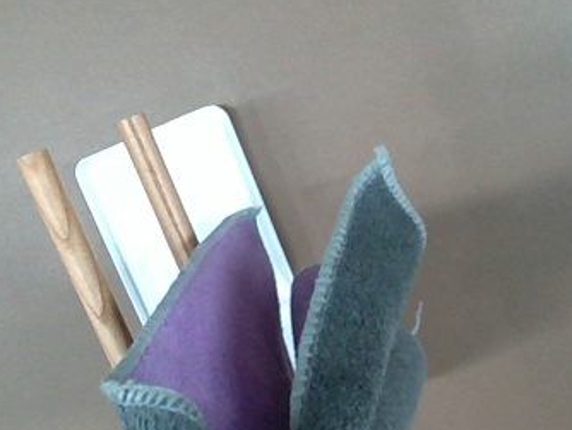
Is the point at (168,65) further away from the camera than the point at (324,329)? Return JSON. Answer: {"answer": true}
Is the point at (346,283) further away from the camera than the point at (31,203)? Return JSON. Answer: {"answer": false}
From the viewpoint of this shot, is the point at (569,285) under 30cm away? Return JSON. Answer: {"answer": false}
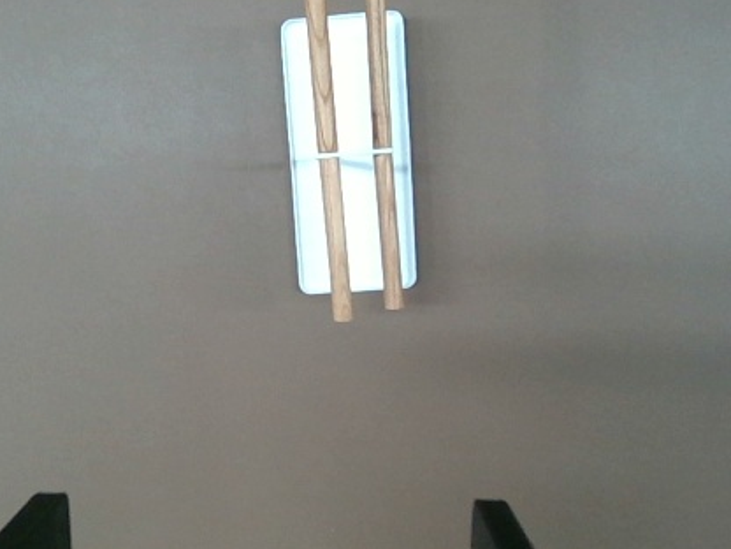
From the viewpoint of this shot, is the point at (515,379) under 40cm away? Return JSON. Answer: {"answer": false}
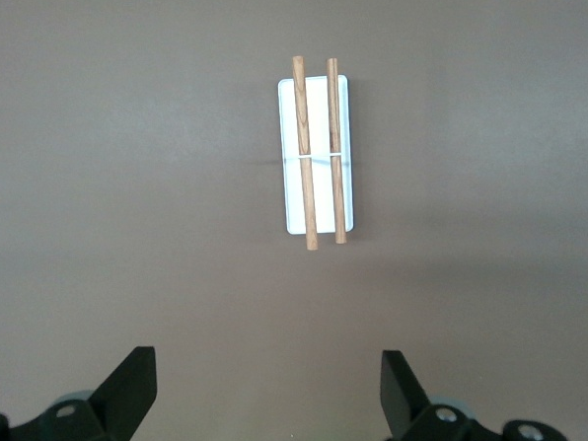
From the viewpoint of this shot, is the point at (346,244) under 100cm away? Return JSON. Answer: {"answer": true}
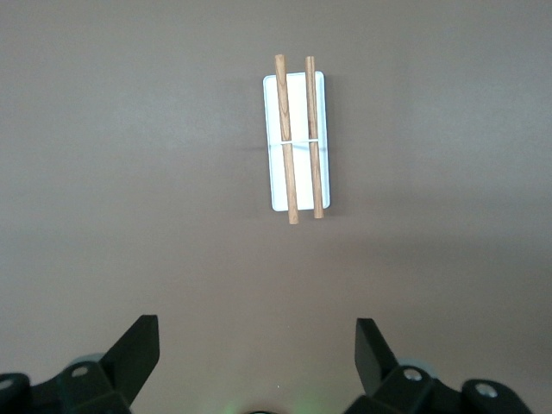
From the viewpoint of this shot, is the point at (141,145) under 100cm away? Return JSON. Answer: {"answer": true}
